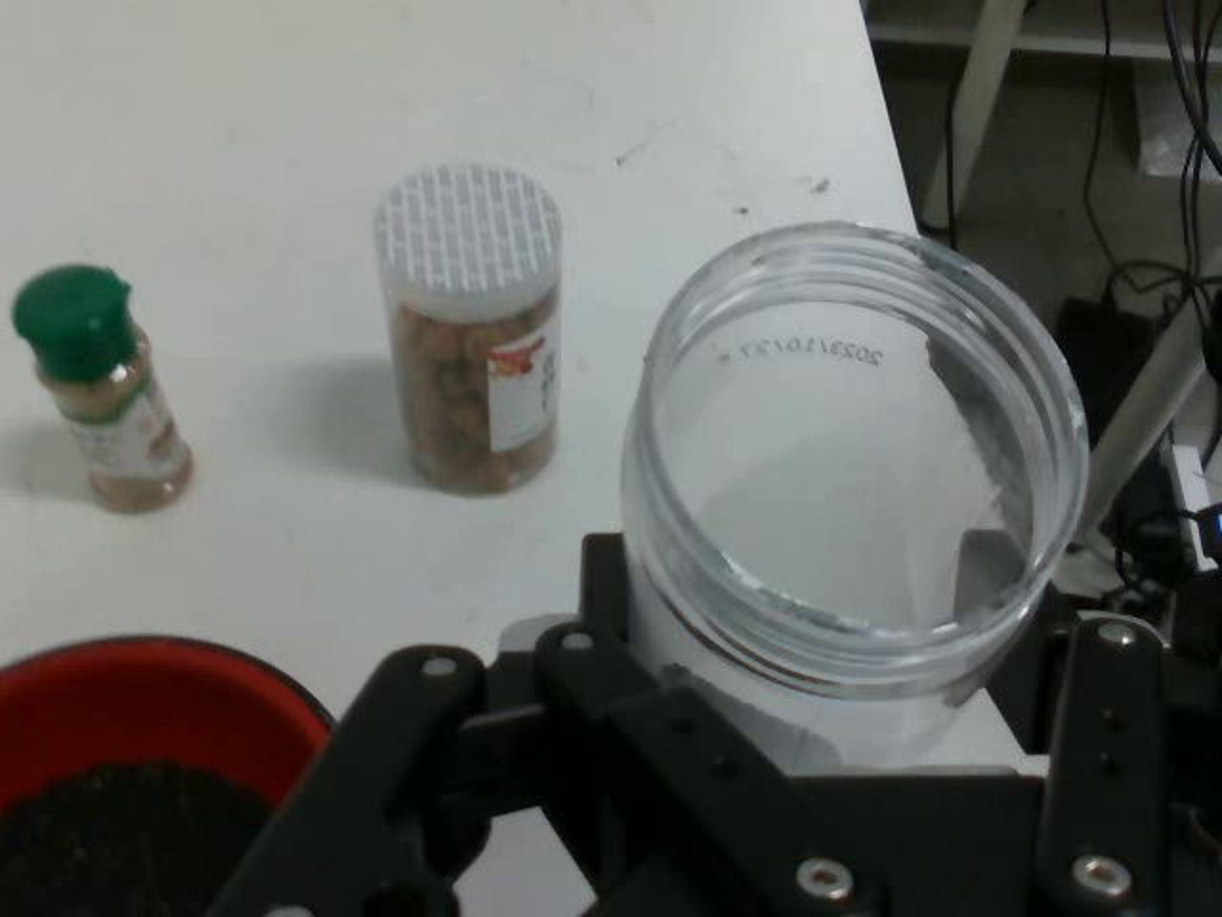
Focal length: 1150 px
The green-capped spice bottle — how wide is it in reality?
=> 3.4 cm
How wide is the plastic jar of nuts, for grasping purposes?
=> 5.9 cm
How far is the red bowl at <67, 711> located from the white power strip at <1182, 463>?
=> 103.7 cm
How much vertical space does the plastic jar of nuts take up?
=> 11.8 cm
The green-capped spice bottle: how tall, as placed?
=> 10.0 cm
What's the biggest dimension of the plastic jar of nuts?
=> 12.7 cm
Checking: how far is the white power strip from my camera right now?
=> 110.9 cm
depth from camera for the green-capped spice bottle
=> 38.4 cm
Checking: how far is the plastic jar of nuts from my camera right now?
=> 38.0 cm
